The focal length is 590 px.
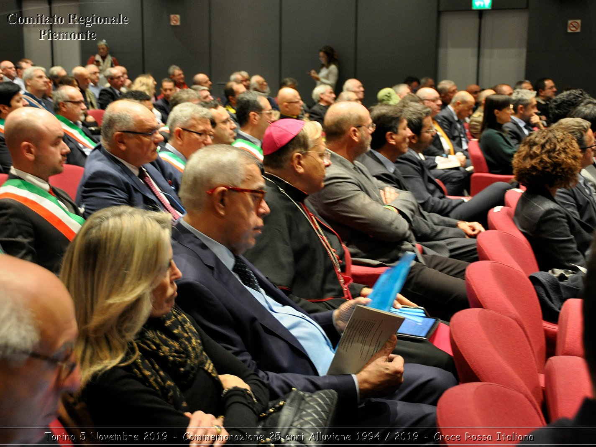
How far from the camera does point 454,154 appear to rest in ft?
23.1

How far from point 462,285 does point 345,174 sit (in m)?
0.87

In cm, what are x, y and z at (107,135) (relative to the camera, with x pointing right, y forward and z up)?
(-111, 342, 52)

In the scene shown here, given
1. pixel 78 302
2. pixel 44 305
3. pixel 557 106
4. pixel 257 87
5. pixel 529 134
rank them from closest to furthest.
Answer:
pixel 44 305 → pixel 78 302 → pixel 529 134 → pixel 557 106 → pixel 257 87

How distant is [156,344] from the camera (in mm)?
1410

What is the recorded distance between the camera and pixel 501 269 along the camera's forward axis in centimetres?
214

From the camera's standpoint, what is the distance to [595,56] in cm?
1080

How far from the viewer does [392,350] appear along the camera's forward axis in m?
2.10

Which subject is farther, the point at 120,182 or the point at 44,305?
the point at 120,182

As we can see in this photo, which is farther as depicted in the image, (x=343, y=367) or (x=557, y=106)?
(x=557, y=106)

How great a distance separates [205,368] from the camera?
1.53 metres

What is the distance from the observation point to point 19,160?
282 cm

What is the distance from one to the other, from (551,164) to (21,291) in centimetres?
270

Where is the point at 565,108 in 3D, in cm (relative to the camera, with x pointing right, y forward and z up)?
(256, 566, 110)

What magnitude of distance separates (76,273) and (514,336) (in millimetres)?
1259

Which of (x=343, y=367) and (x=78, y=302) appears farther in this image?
(x=343, y=367)

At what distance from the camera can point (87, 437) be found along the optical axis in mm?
1243

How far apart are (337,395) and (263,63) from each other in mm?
10371

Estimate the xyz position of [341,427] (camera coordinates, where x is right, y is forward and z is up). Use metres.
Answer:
(0.13, 1.71, -0.59)

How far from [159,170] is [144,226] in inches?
105

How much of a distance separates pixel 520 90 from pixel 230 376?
733cm

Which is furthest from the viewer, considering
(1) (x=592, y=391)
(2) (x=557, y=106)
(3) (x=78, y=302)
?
(2) (x=557, y=106)

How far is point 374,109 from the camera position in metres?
4.23
